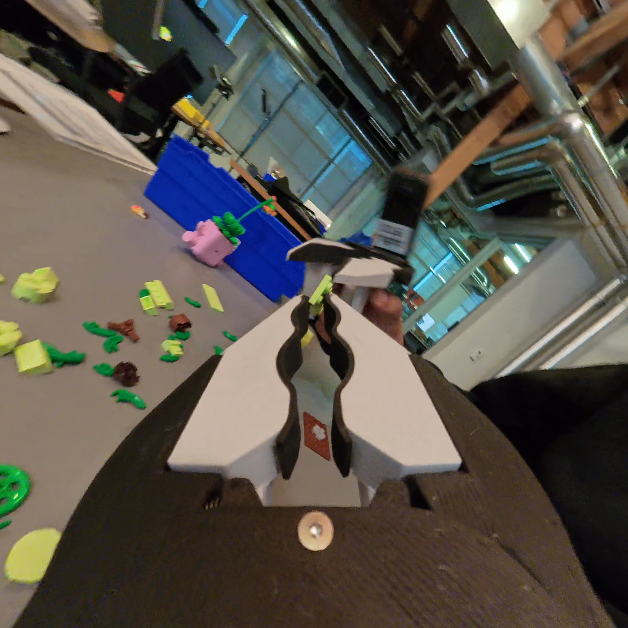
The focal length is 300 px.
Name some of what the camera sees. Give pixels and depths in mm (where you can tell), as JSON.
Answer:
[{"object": "blue bin", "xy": [203, 199], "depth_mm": 482}, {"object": "grey table", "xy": [61, 210], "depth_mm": 284}, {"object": "lime green plate", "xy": [321, 293]}, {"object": "green plant", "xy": [230, 226], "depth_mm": 428}]

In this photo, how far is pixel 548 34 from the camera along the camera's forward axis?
2502 mm

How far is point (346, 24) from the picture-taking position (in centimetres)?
397.1

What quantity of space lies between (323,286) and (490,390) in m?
0.401

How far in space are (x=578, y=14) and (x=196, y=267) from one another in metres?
3.810

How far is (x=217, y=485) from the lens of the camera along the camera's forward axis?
0.060m

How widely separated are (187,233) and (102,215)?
9.6 centimetres

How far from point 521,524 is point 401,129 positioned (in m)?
5.934

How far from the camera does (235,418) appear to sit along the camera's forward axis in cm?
7.4

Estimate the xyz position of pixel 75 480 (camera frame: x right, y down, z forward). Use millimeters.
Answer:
(-104, 73, 129)

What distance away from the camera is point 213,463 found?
0.063m

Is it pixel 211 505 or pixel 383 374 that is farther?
pixel 383 374

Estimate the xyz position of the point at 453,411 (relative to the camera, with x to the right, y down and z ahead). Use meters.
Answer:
(0.036, 0.025, 0.074)

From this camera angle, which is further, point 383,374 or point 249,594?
point 383,374

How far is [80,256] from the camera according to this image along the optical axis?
0.828 ft

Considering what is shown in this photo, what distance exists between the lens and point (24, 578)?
9.6 cm

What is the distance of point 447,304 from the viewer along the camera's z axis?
15.051ft

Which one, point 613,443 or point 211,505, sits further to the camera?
point 613,443
